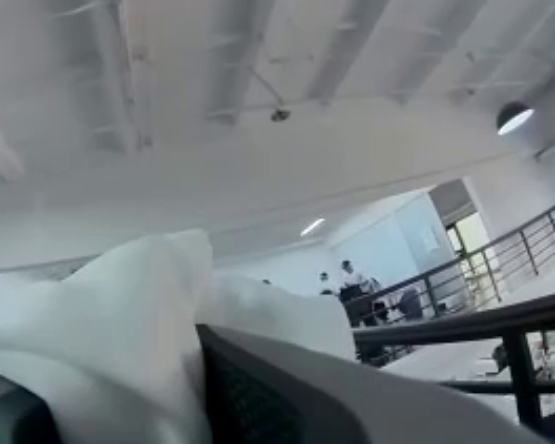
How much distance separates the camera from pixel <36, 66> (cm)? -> 195.0
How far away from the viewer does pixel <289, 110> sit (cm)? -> 308.1
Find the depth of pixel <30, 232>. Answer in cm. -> 294.3
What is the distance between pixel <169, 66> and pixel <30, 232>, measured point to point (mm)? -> 2504
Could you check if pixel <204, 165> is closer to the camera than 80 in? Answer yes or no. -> no
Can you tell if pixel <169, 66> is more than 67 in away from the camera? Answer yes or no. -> yes
